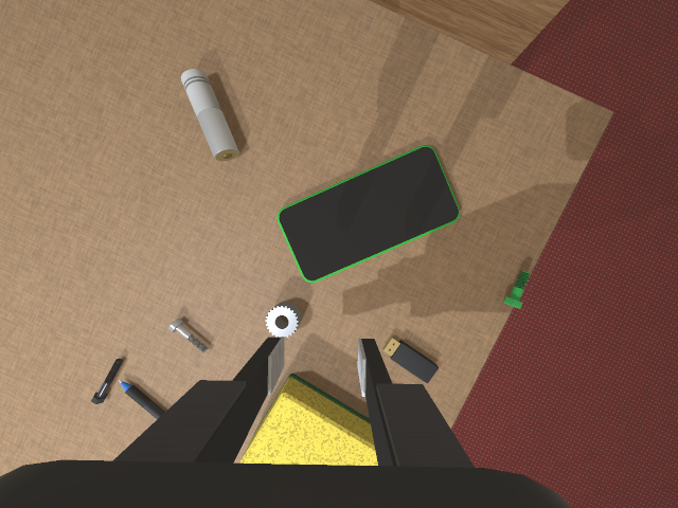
hand move to the bolt at (517, 290) = 6.4 inches right; 1.2 inches up; 2.3 inches forward
hand move to the plug at (411, 359) = 2.9 inches right; 1.2 inches down; 2.5 inches forward
hand move to the sponge at (310, 430) = 0.4 inches left; 3.1 inches down; 1.7 inches forward
hand move to the phone at (369, 214) = 1.5 inches right; 3.7 inches up; 2.4 inches forward
hand move to the battery at (210, 114) = 3.7 inches left; 6.8 inches up; 2.0 inches forward
fingertips to the gear at (279, 323) along approach axis = 2.5 inches
planar end effector move to the bolt at (107, 382) = 7.9 inches left; 2.3 inches down
